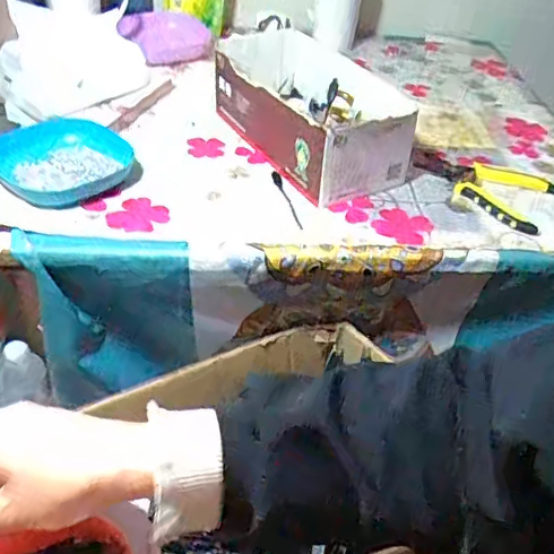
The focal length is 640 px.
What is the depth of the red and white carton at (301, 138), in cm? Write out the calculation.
Edge pixels: (216, 51), (406, 179)
Real size ≈ 27.9 cm
Size in pixels = √((406 − 216)² + (179 − 51)²) = 229 px
Depth = focal length × real size ÷ size in pixels = 640 × 27.9 ÷ 229 = 78.0 cm
